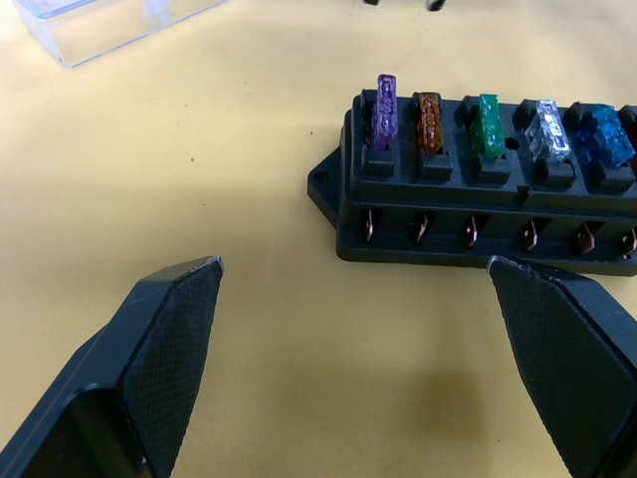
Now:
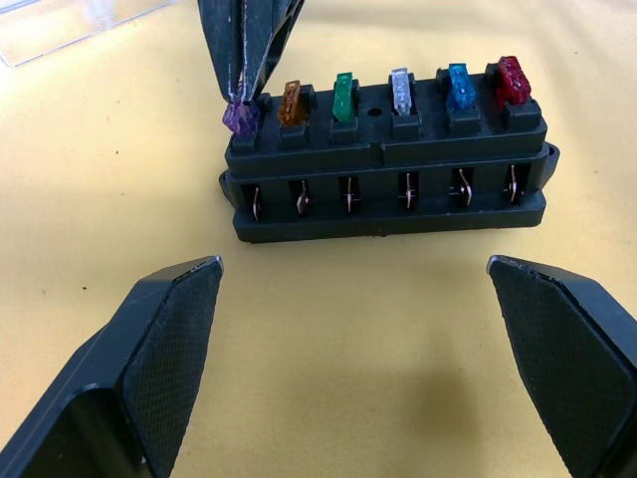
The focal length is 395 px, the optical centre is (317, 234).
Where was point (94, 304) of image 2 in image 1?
hidden
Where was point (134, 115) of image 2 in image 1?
[203, 118]
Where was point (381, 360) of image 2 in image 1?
[503, 385]
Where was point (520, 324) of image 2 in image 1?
on the gripper
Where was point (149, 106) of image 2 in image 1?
[217, 109]
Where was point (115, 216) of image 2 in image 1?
[197, 227]
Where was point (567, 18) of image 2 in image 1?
out of view
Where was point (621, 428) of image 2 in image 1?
on the gripper
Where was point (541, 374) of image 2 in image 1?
on the gripper
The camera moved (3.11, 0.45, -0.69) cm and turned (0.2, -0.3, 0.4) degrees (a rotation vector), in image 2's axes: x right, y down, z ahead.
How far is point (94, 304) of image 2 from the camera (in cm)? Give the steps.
Same point in image 1: hidden, so can't triangulate
Depth ≈ 11.6 cm
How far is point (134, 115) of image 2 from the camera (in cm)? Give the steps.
Same point in image 1: (203, 118)
Lens distortion: small
Corrected for the turn = (203, 118) rotated by (-0.2, 0.3, -0.4) degrees = (205, 120)
Shift in x = 205 − 134 = 71 px
Pixels from centre = 205 − 317 = -112 px
Depth = (focal length × move right − pixels from centre × move ahead) ÷ shift = (395 × 3.11 − (-112) × (-0.69)) ÷ 71 = (1228.45 − 77.28) ÷ 71 = 1151.17 ÷ 71 = 16.2 cm
